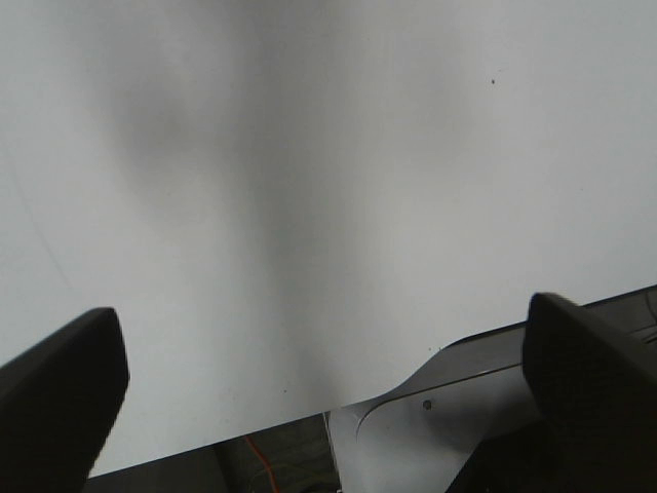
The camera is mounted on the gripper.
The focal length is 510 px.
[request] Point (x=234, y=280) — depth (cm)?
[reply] Approximately 22.4 cm.
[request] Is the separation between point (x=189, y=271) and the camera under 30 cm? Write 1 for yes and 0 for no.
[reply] 1
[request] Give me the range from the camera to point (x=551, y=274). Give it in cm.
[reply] It's about 24.9 cm away.
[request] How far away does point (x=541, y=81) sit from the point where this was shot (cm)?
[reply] 21.3 cm or so.
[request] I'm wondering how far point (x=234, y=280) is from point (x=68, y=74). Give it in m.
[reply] Estimated: 0.103 m.
